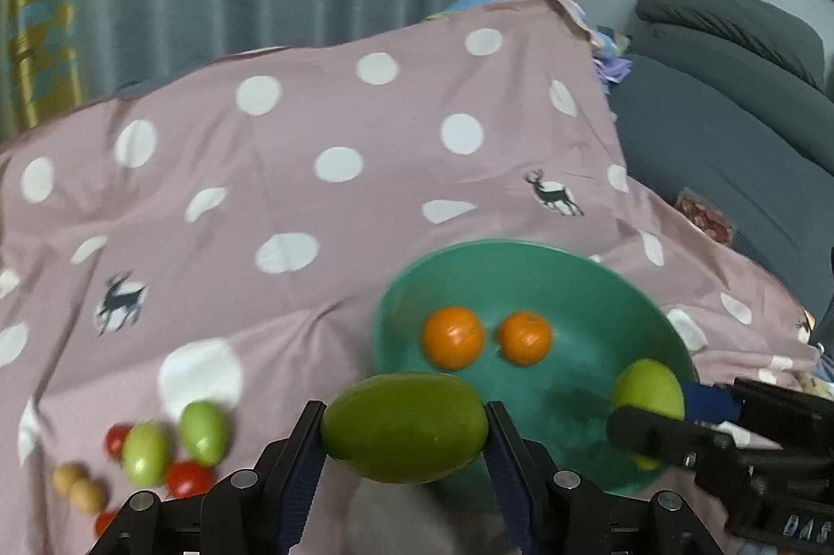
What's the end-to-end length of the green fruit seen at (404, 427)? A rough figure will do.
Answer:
2 inches
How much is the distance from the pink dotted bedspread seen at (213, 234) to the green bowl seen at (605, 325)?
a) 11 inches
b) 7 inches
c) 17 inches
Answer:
c
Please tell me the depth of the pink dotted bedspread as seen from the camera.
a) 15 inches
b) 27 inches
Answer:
a
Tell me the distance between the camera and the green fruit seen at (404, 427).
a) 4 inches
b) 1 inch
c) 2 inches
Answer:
a
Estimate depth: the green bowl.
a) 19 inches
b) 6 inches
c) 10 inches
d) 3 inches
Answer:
c
